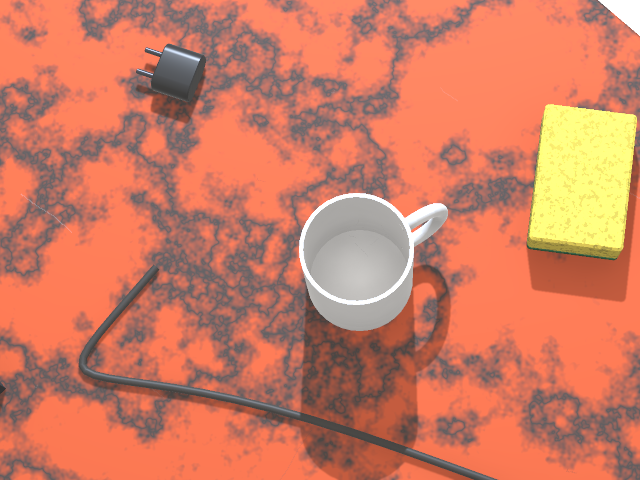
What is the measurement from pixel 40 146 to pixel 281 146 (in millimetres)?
193

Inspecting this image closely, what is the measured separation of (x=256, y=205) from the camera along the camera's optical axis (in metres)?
1.26

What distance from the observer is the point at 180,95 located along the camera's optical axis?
127.2cm

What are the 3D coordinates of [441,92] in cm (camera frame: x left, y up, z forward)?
(-9.7, 11.7, 128.0)

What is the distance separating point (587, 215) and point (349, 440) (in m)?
0.25

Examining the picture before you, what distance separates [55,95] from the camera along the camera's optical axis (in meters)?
1.29

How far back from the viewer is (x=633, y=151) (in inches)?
48.35

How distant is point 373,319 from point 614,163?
0.22m

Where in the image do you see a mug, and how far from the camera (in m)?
(363, 258), 1.247 m

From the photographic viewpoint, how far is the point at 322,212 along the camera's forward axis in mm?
1164

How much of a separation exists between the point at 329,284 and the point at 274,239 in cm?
5.7

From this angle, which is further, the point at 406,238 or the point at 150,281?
the point at 150,281

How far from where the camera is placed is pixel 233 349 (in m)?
1.24

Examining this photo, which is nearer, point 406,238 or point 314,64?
point 406,238

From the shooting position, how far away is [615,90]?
4.178 ft

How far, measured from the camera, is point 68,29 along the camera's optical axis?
51.48 inches

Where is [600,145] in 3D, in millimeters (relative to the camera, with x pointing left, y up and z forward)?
(-214, 72, 1229)
